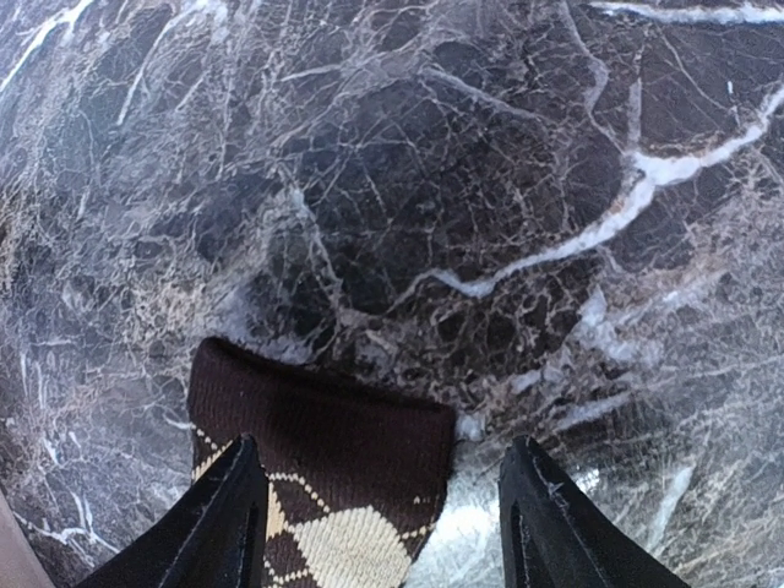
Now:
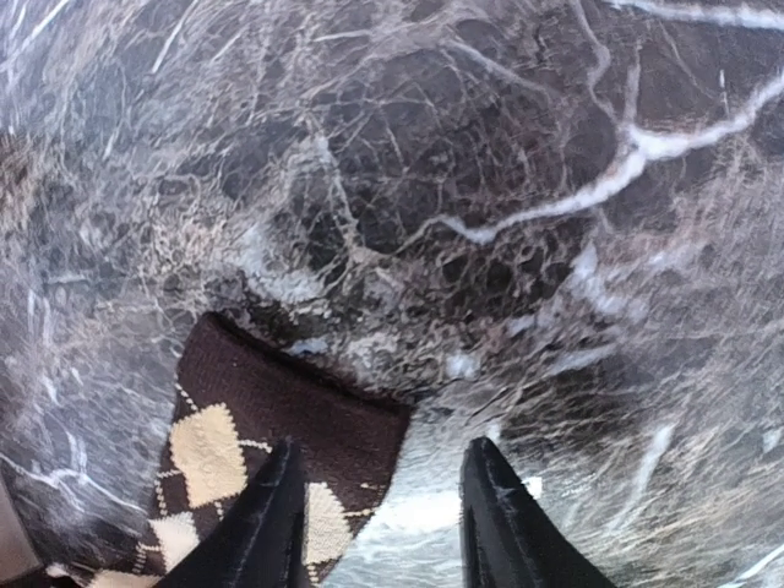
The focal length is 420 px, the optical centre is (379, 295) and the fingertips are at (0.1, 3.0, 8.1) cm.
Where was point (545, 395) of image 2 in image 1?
[556, 449]
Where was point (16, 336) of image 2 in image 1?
[12, 397]
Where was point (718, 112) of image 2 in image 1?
[729, 122]
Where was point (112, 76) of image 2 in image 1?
[78, 130]
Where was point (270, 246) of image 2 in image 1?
[252, 311]
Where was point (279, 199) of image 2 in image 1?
[258, 259]
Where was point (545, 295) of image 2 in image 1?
[552, 348]
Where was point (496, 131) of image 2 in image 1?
[487, 169]
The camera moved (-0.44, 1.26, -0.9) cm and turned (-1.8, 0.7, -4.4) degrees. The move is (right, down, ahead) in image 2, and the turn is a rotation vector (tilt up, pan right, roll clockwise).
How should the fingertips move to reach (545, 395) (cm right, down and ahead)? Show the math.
Same point in image 1: (556, 449)
Lens distortion: too large to triangulate
Depth by eye ≈ 10.8 cm
Right of the camera ≈ 4.6 cm
Down from the camera ≈ 2.8 cm
Offset = (right, down, depth) - fingertips = (4.6, 2.8, 10.8) - (0.1, 3.0, 8.1) = (4.5, -0.2, 2.7) cm
Would the fingertips close on that exact spot? no
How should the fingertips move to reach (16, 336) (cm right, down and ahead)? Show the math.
Same point in image 1: (12, 397)
Lens distortion: too large to triangulate
Depth by eye ≈ 16.9 cm
Right of the camera ≈ -19.8 cm
Down from the camera ≈ 2.2 cm
Offset = (right, down, depth) - fingertips = (-19.8, 2.2, 16.9) - (0.1, 3.0, 8.1) = (-19.9, -0.8, 8.8) cm
Would the fingertips close on that exact spot? no
